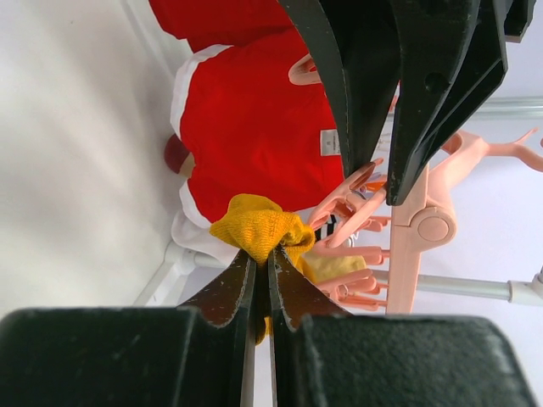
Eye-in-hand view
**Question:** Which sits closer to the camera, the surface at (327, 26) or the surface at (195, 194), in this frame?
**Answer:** the surface at (327, 26)

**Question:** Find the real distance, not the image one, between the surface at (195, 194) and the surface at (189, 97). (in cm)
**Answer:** 11.7cm

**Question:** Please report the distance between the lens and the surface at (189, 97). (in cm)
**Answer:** 38.0cm

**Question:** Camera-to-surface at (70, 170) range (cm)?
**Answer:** 35.5cm

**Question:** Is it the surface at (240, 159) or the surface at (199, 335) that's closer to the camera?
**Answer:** the surface at (199, 335)

